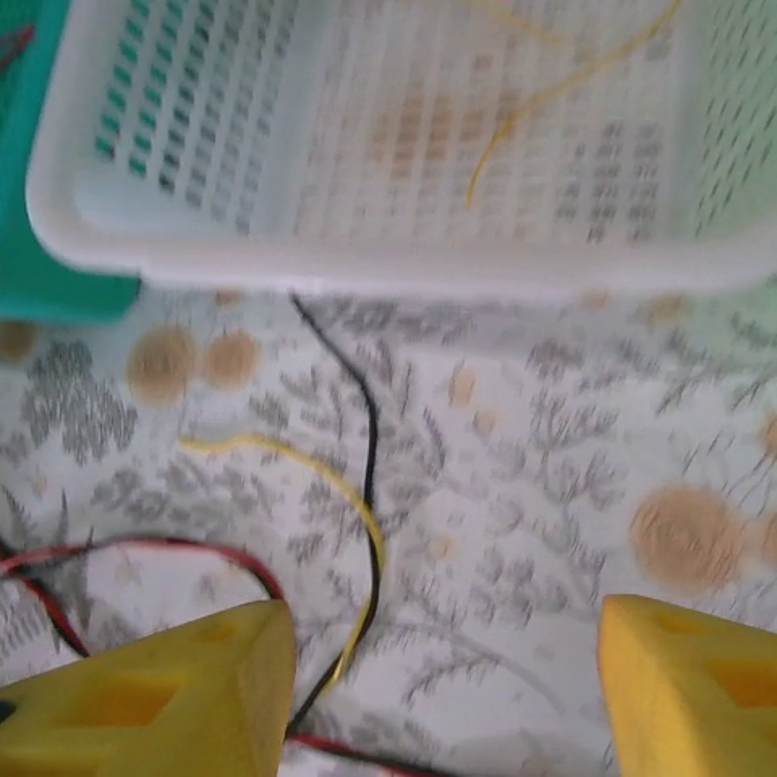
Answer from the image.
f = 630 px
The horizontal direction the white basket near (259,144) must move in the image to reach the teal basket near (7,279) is left.
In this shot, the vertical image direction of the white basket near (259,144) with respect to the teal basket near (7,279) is up.
